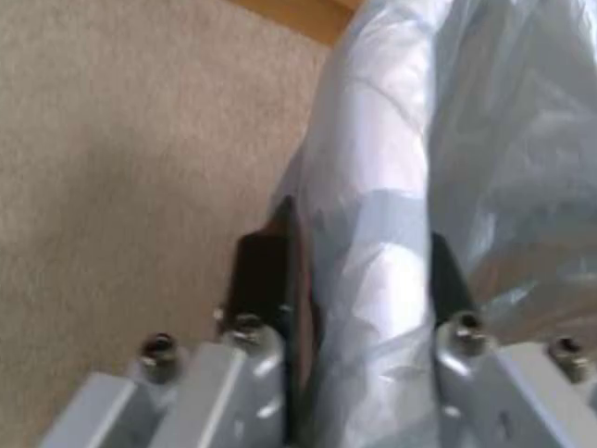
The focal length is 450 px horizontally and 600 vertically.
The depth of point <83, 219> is 0.30 m.
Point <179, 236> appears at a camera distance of 0.32 m.
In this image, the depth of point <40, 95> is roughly 0.31 m.
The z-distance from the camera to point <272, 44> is 0.41 m.
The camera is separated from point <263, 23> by 0.41 m.
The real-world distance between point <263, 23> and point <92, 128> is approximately 0.17 m.
